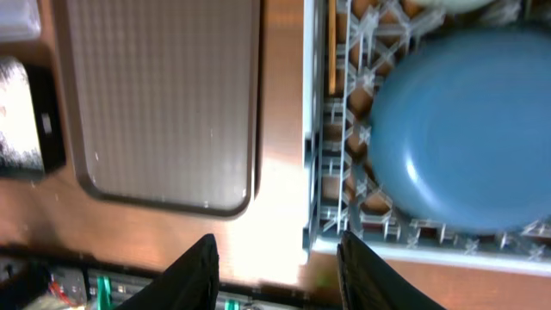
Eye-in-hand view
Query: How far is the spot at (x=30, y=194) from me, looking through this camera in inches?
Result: ~19 inches
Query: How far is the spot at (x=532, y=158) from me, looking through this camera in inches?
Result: ~9 inches
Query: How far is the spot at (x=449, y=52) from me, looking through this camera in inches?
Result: ~9 inches
